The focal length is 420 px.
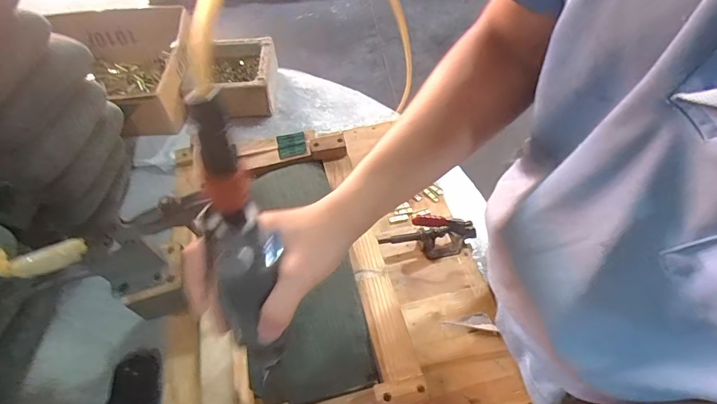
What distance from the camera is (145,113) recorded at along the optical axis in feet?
2.428

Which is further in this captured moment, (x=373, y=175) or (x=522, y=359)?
(x=522, y=359)

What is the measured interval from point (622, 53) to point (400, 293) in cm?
42.6

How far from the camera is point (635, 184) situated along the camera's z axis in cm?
23.2

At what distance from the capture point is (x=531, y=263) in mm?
331

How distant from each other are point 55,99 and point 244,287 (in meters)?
0.412

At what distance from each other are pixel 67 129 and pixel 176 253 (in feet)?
0.724

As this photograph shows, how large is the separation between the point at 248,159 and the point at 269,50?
0.932ft

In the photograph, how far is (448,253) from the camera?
0.627 m

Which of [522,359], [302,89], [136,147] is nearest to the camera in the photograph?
[522,359]

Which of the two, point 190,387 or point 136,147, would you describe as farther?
point 136,147

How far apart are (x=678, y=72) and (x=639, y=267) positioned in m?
0.117

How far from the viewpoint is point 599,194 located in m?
0.256

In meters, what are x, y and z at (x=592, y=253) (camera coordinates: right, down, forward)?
(0.153, 0.034, 0.271)

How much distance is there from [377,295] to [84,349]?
1.329 feet

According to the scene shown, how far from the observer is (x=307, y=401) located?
47.3 cm

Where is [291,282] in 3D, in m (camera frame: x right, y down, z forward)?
(-0.051, 0.061, 0.317)

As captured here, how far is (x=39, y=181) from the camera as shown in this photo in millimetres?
521

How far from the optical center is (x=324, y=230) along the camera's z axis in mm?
339

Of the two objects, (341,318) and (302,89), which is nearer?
(341,318)

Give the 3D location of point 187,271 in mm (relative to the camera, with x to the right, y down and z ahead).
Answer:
(-131, 53, 319)

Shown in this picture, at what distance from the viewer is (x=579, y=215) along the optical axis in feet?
0.903

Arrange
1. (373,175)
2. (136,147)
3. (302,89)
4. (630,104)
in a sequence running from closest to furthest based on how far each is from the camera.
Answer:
(630,104), (373,175), (136,147), (302,89)
